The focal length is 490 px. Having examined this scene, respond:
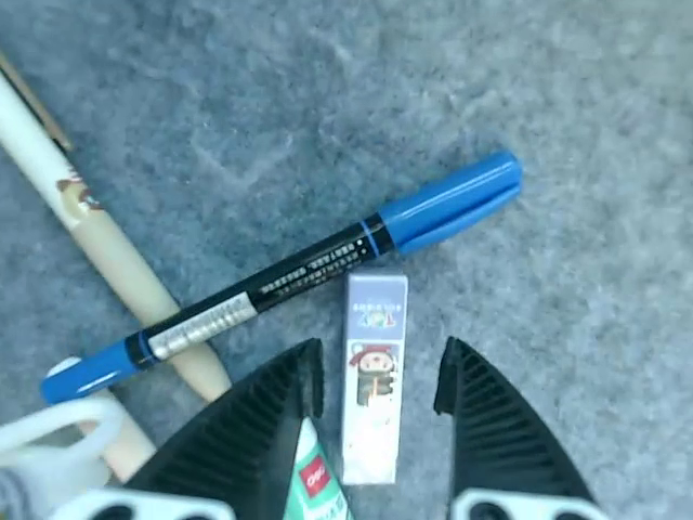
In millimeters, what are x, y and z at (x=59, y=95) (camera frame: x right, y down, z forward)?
(-86, -47, 139)

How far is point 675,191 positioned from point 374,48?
9.8 cm

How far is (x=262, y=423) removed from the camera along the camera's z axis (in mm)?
96

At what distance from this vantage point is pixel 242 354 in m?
0.150

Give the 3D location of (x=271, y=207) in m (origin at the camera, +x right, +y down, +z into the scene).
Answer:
(-0.026, -0.016, 0.144)

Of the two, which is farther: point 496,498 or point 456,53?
point 456,53

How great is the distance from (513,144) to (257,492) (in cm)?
11.3

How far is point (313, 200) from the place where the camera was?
14.4 cm

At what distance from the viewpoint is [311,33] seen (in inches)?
5.44

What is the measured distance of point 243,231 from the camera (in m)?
0.145

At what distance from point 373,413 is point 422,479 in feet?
0.121

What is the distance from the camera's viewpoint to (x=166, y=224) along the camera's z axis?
0.145 metres

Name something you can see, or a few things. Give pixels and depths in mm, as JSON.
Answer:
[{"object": "marker", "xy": [315, 272], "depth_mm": 133}, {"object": "box", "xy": [374, 406], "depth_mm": 137}]

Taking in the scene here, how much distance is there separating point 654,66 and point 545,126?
3.5 cm

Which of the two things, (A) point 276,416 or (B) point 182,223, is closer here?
(A) point 276,416

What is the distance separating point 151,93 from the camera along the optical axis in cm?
14.0

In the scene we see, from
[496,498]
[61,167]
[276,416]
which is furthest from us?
[61,167]

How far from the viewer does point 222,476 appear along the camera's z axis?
0.270 feet
